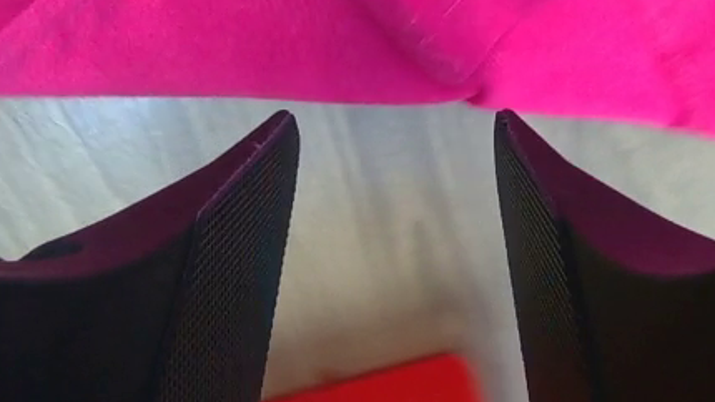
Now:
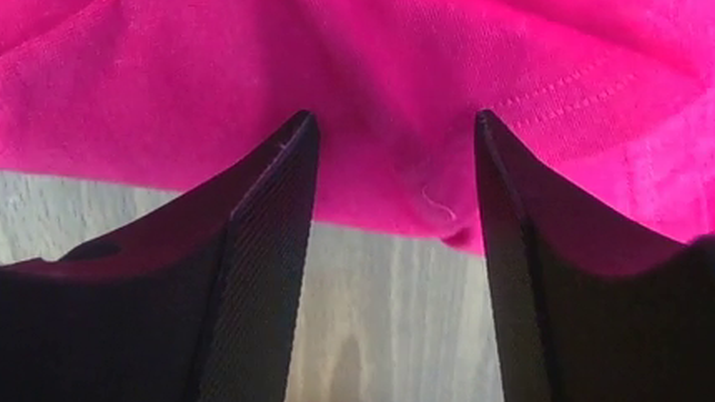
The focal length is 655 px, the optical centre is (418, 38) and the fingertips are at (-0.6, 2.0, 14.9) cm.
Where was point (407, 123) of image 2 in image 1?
out of view
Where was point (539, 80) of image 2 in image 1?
out of view
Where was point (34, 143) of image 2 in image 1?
[77, 69]
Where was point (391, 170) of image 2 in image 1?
[396, 44]
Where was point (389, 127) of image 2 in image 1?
[382, 1]
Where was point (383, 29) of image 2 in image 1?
out of view
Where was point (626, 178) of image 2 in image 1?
[630, 10]
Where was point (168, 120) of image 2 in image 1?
[185, 35]
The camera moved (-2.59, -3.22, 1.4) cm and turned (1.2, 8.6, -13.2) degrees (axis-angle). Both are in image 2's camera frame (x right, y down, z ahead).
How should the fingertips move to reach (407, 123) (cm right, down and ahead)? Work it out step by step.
In image 1: out of view, so can't triangulate
Depth ≈ 15.6 cm
Right of the camera = (x − centre x) × depth / focal length = (407 − 418) × 15.6 / 655 = -0.3 cm
Down from the camera = (y − centre y) × depth / focal length = (123 − 38) × 15.6 / 655 = 2.0 cm
From the fingertips = (right, down, depth) − fingertips = (-0.3, 2.0, 15.6) − (-0.6, 2.0, 14.9) = (0.3, 0.0, 0.7) cm
Between the fingers? yes
